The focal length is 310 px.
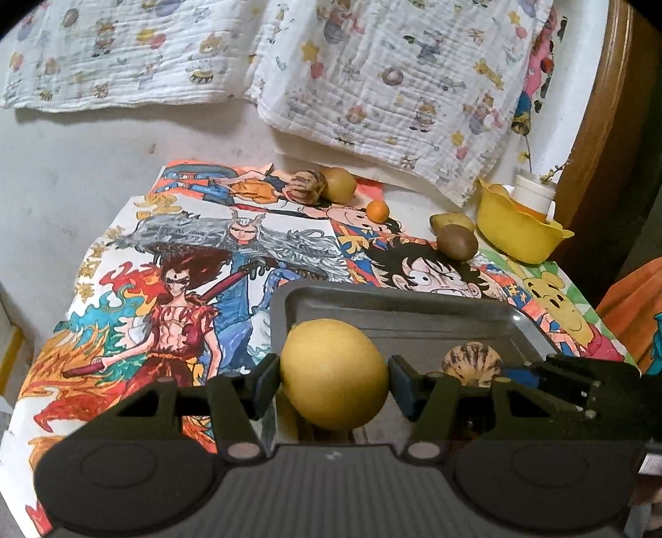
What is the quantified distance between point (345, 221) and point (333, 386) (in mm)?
326

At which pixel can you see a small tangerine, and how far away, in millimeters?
[377,211], 436 millimeters

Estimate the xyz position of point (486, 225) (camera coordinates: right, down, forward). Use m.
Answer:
(0.286, -0.114, 0.518)

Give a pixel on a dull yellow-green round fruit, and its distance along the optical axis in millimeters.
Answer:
(339, 184), 441 millimeters

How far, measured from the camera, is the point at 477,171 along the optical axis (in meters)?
0.52

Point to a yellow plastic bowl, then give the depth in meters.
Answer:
(517, 236), 0.466 meters

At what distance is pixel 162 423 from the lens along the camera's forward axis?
63mm

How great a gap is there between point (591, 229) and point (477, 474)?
0.77 m

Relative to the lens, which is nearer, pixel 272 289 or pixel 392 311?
pixel 272 289

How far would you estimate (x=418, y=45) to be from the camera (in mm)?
363

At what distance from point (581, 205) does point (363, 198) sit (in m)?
0.48

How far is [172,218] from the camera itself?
283 mm

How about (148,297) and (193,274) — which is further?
(193,274)

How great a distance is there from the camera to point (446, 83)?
0.41m

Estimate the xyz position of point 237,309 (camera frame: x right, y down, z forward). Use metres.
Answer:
(-0.074, 0.017, 0.226)

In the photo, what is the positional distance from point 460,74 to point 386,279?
1.305 ft

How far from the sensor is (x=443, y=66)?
39.1 centimetres

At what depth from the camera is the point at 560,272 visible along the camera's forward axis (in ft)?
1.70

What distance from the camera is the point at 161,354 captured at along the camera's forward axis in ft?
0.58

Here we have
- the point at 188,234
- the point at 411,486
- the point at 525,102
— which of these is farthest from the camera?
the point at 525,102
